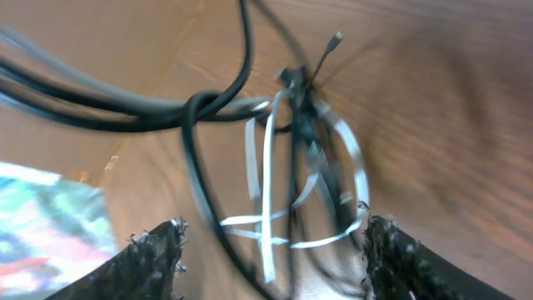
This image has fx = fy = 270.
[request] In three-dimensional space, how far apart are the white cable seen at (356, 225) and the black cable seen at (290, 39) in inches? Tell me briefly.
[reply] Somewhere around 13.1 inches.
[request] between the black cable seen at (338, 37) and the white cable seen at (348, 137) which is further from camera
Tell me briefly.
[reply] The farther one is the black cable.
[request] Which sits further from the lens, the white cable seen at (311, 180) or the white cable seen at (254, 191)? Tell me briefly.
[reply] That's the white cable seen at (254, 191).
